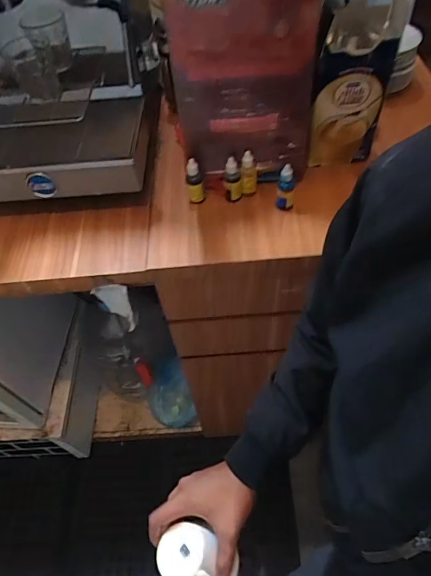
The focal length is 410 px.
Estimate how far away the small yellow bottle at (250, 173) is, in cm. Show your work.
Edges: (249, 150), (249, 196)
True size ≈ 7.9 cm
Apparent size = 196 − 150 = 46 px
Depth = focal length × true size / apparent size = 410 × 7.9 / 46 = 70.4 cm
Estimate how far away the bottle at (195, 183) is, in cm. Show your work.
Edges: (190, 158), (198, 204)
True size ≈ 8.0 cm
Apparent size = √((198 − 190)² + (204 − 158)²) = 47 px
Depth = focal length × true size / apparent size = 410 × 8.0 / 47 = 69.8 cm
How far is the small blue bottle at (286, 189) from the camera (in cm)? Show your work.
Edges: (288, 163), (284, 210)
True size ≈ 7.9 cm
Apparent size = √((288 − 284)² + (210 − 163)²) = 47 px
Depth = focal length × true size / apparent size = 410 × 7.9 / 47 = 68.9 cm
